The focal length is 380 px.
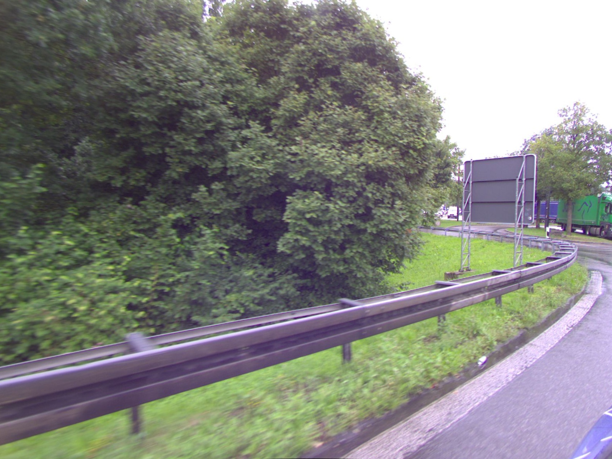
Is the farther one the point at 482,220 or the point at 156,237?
the point at 482,220

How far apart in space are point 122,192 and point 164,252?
3.15m

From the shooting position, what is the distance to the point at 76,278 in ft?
18.4

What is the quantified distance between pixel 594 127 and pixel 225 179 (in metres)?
32.9

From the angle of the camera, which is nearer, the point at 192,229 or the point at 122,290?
the point at 122,290

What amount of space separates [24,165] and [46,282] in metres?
4.01

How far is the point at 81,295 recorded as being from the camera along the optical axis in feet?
18.9

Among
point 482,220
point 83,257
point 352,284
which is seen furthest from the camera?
point 482,220

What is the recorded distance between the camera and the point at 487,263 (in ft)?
51.6

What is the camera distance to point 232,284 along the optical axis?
6874mm

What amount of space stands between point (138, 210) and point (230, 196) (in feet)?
6.48

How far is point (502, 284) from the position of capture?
5.62m

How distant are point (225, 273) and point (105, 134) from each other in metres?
3.50

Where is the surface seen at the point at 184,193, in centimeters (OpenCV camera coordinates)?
(-252, -72, 792)

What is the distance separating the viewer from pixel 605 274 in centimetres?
1112

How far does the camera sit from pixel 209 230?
6747 millimetres

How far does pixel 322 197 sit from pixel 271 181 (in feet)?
4.12

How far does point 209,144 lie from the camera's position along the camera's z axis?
7.74m

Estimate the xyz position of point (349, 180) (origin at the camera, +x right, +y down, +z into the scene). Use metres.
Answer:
(0.77, -0.84, 6.69)

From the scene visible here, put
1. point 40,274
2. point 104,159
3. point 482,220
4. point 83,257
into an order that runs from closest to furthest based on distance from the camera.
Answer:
point 40,274, point 83,257, point 104,159, point 482,220

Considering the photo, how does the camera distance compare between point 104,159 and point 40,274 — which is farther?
point 104,159

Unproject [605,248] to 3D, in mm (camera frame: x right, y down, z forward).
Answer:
(17953, 1072, 22468)

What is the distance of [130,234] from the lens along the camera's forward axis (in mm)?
7337
